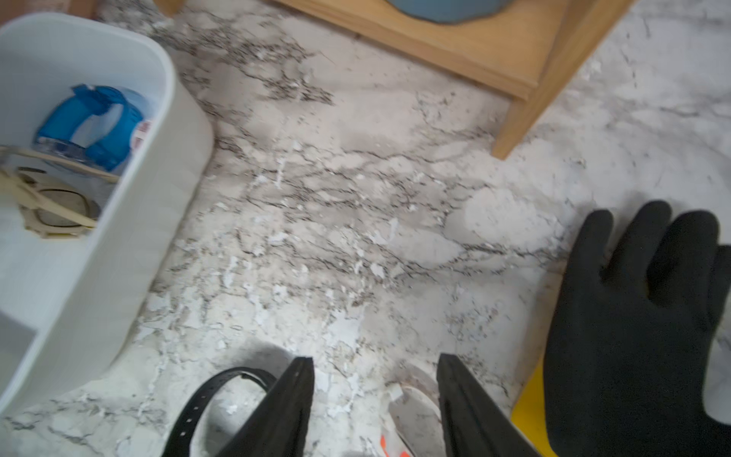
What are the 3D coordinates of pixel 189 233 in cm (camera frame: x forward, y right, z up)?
(20.9, -14.5, -0.5)

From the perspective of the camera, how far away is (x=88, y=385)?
186mm

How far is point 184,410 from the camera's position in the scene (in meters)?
0.158

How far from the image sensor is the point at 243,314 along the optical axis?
0.632ft

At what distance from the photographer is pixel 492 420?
2.52 inches

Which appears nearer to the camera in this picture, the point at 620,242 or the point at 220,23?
the point at 620,242

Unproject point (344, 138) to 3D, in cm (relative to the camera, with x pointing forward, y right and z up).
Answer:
(22.4, -1.9, 7.2)

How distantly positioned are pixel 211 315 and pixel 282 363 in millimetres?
64

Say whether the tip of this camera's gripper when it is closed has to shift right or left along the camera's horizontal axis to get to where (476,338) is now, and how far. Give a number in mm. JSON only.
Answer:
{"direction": "right", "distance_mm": 78}

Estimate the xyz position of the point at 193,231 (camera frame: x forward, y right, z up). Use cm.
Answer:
(20.9, -14.1, -0.4)

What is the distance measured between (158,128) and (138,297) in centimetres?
11.5

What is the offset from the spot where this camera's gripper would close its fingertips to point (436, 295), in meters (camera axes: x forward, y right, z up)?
(0.095, 0.052, 0.003)

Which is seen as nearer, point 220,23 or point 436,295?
point 436,295

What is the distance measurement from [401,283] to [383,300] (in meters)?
0.018

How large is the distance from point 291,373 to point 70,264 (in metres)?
0.244

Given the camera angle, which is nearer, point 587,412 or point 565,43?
point 565,43

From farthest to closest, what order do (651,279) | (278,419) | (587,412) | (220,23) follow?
1. (220,23)
2. (651,279)
3. (587,412)
4. (278,419)

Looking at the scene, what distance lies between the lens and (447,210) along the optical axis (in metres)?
0.205

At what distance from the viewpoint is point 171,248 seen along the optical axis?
0.678ft

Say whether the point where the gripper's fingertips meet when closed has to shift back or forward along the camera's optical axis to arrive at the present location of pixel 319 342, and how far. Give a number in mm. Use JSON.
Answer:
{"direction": "forward", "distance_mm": 91}

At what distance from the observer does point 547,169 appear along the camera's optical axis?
0.688ft

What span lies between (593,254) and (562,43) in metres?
0.126

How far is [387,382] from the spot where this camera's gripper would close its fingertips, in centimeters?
9.8

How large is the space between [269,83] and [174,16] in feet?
0.443

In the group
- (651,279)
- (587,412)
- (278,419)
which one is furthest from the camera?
(651,279)

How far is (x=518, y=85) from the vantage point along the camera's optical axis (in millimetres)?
153

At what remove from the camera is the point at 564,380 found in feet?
0.512
